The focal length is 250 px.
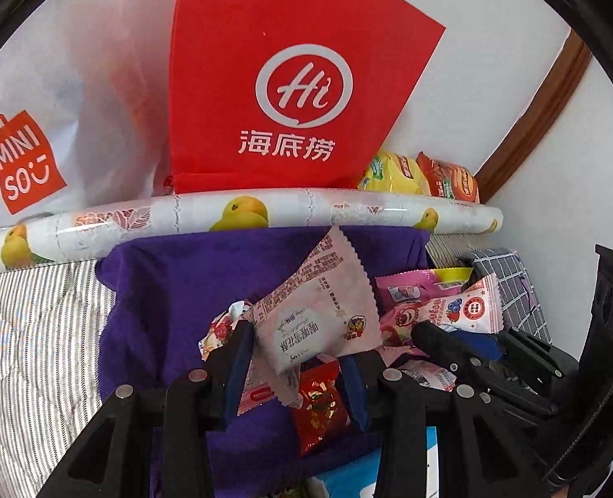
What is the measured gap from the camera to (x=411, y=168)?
385mm

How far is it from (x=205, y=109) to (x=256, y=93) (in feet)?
0.146

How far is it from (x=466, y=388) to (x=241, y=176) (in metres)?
0.255

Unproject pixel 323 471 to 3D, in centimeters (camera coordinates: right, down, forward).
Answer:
(1.4, 14.5, 11.7)

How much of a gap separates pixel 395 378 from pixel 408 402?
1.2 centimetres

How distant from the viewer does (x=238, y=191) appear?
217mm

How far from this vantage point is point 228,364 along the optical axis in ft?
0.261

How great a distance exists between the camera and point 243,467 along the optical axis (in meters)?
0.127

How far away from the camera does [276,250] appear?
24.2cm

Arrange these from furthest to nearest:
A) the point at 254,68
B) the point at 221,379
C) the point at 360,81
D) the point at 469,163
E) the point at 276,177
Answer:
the point at 469,163 > the point at 276,177 > the point at 360,81 > the point at 254,68 > the point at 221,379

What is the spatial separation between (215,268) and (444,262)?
32.8 cm

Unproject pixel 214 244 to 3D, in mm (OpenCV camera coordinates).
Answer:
(-82, -4, 215)

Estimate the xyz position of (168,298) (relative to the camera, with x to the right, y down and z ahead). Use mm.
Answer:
(-119, 42, 192)

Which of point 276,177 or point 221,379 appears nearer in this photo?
point 221,379

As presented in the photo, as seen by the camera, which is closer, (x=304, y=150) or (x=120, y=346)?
(x=120, y=346)

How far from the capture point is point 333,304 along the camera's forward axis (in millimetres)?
91

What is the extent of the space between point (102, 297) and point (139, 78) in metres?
0.211

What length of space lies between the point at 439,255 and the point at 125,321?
40.4 centimetres

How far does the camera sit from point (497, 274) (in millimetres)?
334

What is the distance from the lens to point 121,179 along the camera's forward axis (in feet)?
0.612

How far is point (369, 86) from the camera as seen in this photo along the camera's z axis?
193 millimetres

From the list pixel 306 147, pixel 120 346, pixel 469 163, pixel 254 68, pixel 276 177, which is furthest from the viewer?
pixel 469 163

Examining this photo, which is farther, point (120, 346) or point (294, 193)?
point (294, 193)
